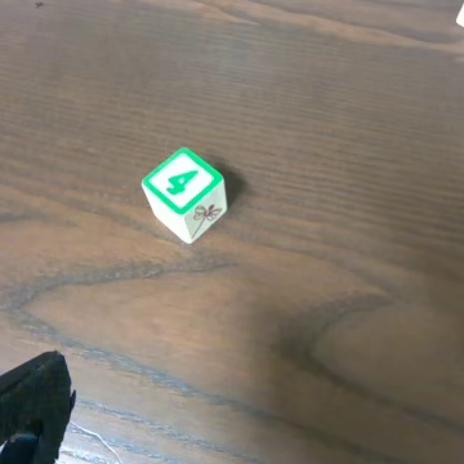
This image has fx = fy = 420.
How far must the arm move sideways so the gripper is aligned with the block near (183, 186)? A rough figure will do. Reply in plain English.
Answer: 40 mm to the left to line up with the block near (183, 186).
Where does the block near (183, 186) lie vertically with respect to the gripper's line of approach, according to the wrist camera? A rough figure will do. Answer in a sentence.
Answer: Offset is 7 mm up.
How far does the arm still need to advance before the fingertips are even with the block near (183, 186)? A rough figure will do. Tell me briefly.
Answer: Around 118 mm to go.
